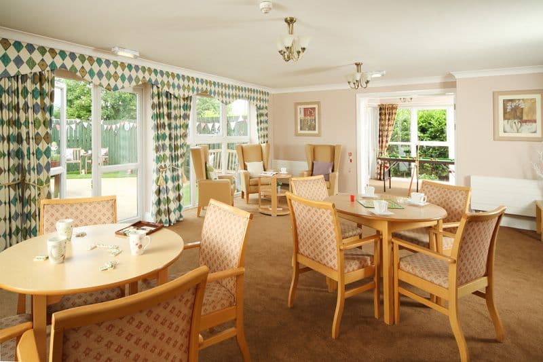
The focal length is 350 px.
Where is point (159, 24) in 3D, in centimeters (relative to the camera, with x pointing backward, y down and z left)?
(-335, -149, 107)

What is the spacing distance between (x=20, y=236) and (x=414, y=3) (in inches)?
173

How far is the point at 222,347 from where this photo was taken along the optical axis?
2287 millimetres

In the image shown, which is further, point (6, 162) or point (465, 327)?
point (6, 162)

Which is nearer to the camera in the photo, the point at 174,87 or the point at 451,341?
the point at 451,341

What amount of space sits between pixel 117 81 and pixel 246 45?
1828mm

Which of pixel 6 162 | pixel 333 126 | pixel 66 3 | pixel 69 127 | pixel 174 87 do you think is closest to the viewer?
pixel 66 3

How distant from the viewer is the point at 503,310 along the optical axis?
2.78 metres

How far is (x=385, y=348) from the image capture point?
2270 mm

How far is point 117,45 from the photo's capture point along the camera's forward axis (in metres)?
4.10

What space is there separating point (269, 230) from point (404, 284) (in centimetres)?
231

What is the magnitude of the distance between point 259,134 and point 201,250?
5.56 m

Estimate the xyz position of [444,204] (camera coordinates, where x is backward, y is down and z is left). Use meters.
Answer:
(-3.36, 0.22, -1.64)

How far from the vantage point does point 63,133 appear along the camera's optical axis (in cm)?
439

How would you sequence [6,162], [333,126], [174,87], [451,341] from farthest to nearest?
1. [333,126]
2. [174,87]
3. [6,162]
4. [451,341]

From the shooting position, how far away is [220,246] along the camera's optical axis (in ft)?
7.15

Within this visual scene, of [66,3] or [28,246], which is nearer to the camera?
[28,246]

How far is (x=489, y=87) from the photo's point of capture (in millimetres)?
5484

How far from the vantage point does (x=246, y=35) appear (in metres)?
3.71

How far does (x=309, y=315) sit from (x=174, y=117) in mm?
3949

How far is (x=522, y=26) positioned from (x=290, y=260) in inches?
127

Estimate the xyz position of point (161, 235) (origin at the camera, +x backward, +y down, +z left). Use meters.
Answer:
(-2.20, 0.34, 0.68)

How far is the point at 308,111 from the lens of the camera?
25.2 ft
